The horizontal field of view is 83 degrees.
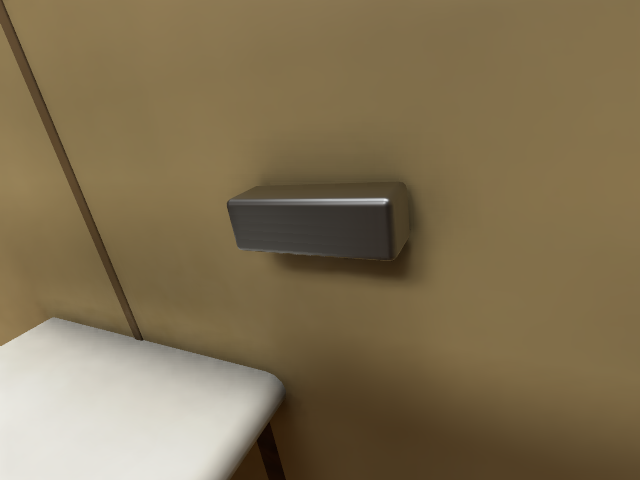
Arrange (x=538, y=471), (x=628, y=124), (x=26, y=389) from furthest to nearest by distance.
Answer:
(x=26, y=389) > (x=538, y=471) > (x=628, y=124)

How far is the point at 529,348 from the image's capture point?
23.9 centimetres

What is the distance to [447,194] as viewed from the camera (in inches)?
8.71

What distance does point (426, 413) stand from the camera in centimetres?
30.3

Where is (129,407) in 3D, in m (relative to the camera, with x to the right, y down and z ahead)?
(-0.189, 0.167, 0.359)

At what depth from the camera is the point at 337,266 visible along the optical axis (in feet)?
0.92

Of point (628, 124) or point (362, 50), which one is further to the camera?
point (362, 50)

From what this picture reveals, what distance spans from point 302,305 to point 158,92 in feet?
0.69

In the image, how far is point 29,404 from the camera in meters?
0.39

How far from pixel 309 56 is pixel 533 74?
0.12 m

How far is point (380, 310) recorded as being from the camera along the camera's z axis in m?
0.28

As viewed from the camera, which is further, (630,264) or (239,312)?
(239,312)

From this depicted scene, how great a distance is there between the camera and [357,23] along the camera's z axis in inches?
8.04

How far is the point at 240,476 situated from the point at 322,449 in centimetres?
19.1

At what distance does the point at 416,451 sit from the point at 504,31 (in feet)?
1.08

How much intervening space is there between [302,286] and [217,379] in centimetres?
15.8

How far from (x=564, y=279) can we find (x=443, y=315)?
0.08 m

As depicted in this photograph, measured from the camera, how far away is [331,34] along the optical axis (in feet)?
0.70

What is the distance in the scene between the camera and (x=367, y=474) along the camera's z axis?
373mm

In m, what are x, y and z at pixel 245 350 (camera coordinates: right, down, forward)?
(-0.078, 0.116, 0.378)

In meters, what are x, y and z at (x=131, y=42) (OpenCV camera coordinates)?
(-0.146, -0.153, 0.279)

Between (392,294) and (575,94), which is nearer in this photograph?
(575,94)

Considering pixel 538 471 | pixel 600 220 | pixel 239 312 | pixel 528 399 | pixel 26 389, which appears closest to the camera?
pixel 600 220
